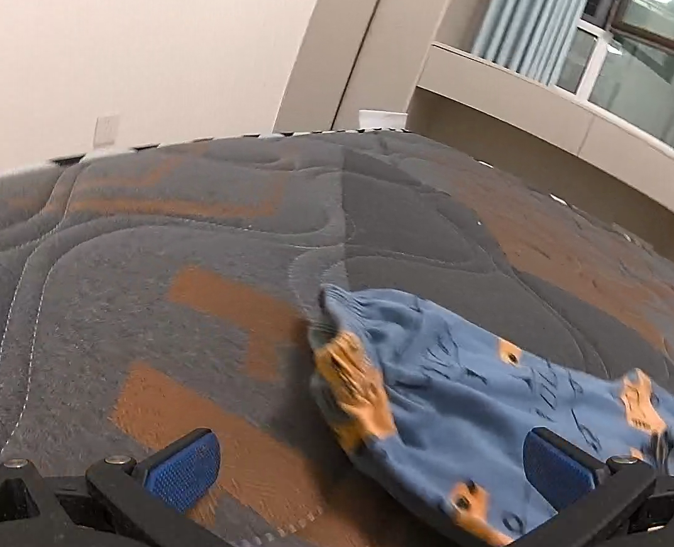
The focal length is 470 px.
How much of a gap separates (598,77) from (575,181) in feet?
2.152

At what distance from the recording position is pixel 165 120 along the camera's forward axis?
149.8 cm

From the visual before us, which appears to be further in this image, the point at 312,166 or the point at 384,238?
the point at 312,166

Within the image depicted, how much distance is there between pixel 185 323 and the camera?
0.228m

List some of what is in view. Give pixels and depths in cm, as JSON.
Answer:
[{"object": "bed", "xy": [52, 289], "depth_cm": 21.8}]

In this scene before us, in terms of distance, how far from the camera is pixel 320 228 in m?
0.411

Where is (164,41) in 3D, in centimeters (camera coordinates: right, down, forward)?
(-55.9, -75.0, 130.4)

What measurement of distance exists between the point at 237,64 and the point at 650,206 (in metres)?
1.945

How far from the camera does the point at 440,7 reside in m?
1.637

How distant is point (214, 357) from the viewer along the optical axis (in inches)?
8.37

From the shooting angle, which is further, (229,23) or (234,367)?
(229,23)

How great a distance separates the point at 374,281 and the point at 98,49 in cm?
123.2

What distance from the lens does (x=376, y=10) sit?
5.706 feet

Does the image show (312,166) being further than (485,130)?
No

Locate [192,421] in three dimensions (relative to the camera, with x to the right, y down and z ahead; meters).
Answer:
(-0.058, 0.057, 0.174)

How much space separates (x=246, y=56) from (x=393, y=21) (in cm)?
60.9

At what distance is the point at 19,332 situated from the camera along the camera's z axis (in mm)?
183

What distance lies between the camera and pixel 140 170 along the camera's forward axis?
1.337ft
